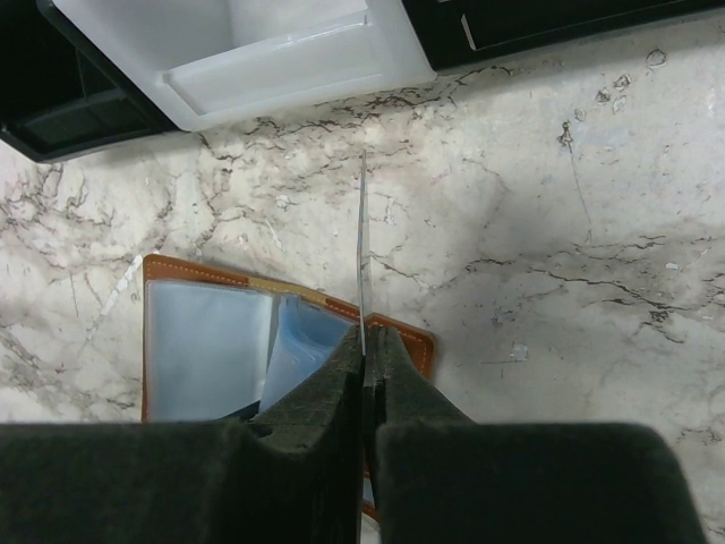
Say the depth of the surface at (151, 413). (in mm)
Answer: 289 millimetres from the camera.
Camera distance of the surface at (32, 283) in mm?
Answer: The surface at (32, 283) sits about 373 millimetres away.
Does the surface at (706, 438) sit beyond the 100 millimetres mark from the camera? Answer yes or no.
Answer: yes
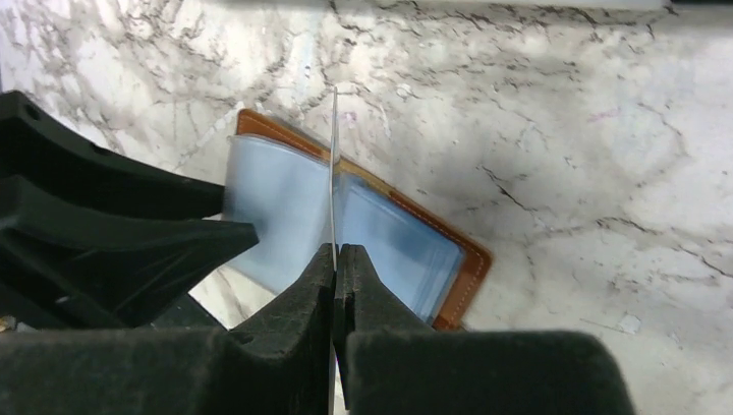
Say the depth of the surface at (152, 57). (in mm)
Answer: 321 millimetres from the camera.
Camera distance of the surface at (472, 13) in mm?
Answer: The surface at (472, 13) sits about 173 millimetres away.
Does the surface at (87, 107) sit beyond the 600 millimetres mark from the camera? Answer yes or no.
Answer: no
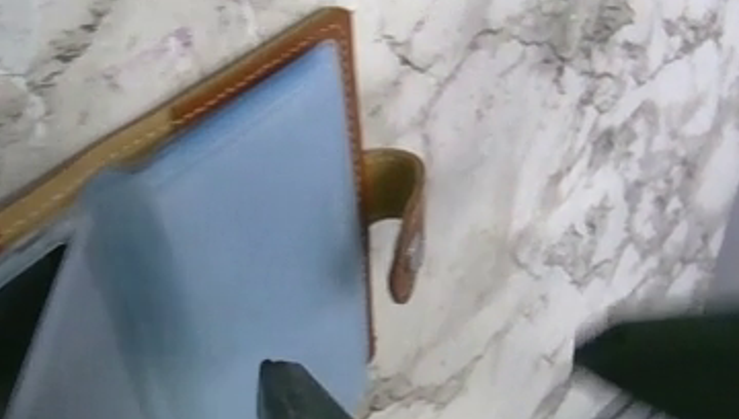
Say the depth of the surface at (721, 350). (in mm)
Answer: 161 millimetres from the camera.
Camera distance of the surface at (115, 395) in mm?
Answer: The surface at (115, 395) sits about 159 millimetres away.
Does the surface at (196, 27) sit beyond the 400 millimetres mark from the camera? Answer yes or no.
Answer: no
